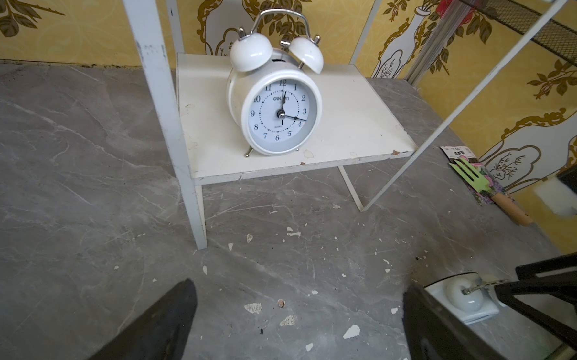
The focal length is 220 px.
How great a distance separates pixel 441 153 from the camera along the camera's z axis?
570 mm

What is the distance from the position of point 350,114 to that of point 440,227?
1.016 ft

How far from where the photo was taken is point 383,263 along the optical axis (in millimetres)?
362

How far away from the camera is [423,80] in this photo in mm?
784

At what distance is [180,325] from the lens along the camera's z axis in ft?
0.29

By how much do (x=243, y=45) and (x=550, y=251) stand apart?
71.4 cm

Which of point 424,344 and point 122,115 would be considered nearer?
point 424,344

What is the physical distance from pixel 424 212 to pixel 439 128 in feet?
0.82

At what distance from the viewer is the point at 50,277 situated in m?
0.27

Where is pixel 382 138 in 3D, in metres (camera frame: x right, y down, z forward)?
(0.126, -0.053, 0.283)

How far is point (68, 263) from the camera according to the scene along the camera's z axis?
0.28 meters

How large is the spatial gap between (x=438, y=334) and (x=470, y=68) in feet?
2.80

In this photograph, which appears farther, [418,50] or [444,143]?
[418,50]

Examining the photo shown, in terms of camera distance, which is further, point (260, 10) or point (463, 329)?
point (260, 10)

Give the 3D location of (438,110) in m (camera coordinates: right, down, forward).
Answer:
(0.534, -0.232, 0.747)

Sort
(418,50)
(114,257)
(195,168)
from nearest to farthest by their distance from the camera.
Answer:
(195,168) < (114,257) < (418,50)

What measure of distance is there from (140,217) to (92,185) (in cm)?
9.2

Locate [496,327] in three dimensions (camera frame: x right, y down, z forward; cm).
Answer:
(33.1, 22.0, 34.4)

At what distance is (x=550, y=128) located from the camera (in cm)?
50.4

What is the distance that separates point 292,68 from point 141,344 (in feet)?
0.54

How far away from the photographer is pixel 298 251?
0.34m

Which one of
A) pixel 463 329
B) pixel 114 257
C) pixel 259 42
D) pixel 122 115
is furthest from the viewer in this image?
pixel 122 115

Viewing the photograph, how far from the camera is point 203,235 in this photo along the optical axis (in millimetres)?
278
